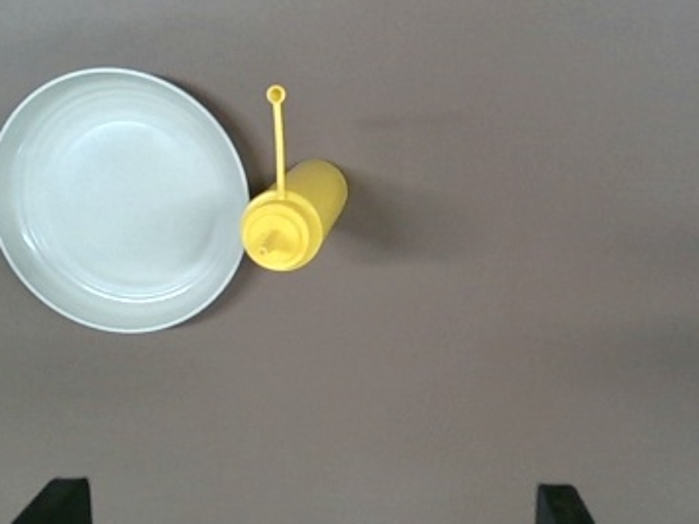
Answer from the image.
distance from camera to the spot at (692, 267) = 54.9 centimeters.
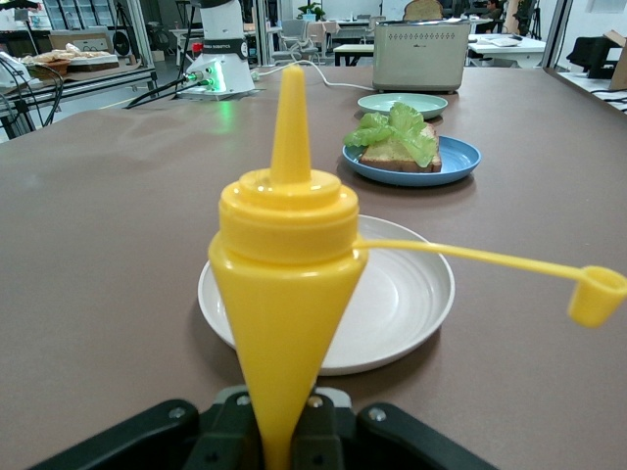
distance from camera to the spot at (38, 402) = 23.4 centimeters.
